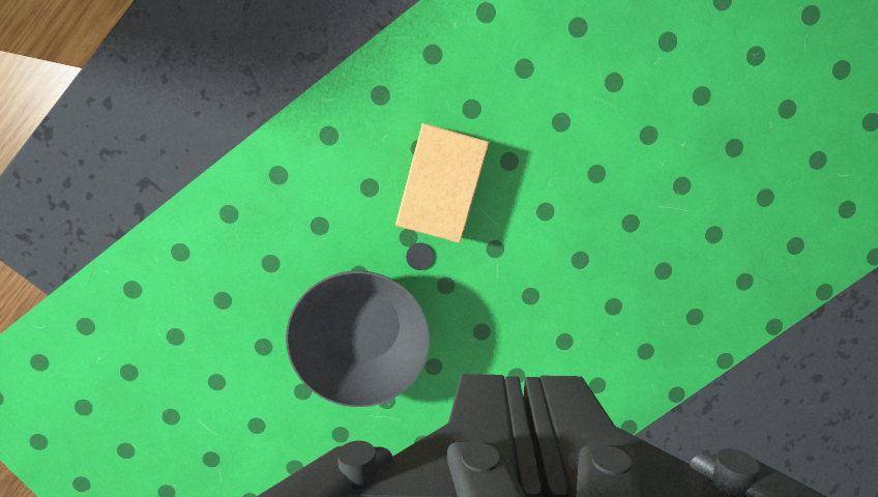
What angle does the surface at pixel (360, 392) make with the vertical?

about 26 degrees

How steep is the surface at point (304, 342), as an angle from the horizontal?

about 56 degrees

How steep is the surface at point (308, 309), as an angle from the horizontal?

about 57 degrees

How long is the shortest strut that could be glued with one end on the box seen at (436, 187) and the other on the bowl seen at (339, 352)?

about 3.3 centimetres

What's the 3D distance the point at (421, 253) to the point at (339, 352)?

about 9.1 centimetres

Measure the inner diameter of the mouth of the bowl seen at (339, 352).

about 9.0 centimetres

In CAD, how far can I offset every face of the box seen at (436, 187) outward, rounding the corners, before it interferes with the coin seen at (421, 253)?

about 1.0 centimetres

